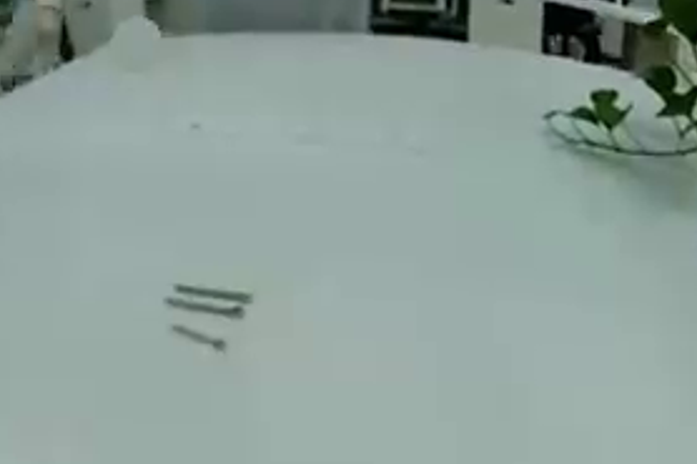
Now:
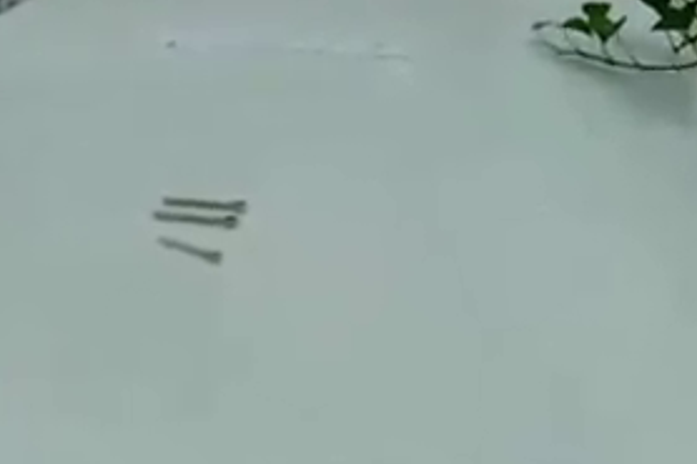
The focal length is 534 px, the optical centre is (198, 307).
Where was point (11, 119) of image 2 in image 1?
[38, 191]
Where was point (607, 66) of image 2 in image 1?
[614, 154]
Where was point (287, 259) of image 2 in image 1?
[288, 350]
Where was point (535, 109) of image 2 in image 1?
[540, 201]
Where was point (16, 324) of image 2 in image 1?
[31, 394]
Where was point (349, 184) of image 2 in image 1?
[353, 278]
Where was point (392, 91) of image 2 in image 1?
[402, 184]
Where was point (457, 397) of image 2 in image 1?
out of view
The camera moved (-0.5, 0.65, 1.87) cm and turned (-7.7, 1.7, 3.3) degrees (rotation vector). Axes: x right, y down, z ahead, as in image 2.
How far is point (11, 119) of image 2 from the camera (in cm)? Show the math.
Same point in image 1: (38, 191)
Lens distortion: too large to triangulate
Estimated depth ≈ 46.0 cm
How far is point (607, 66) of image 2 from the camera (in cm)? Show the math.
Same point in image 1: (614, 154)
Lens distortion: too large to triangulate
Estimated depth ≈ 40.3 cm
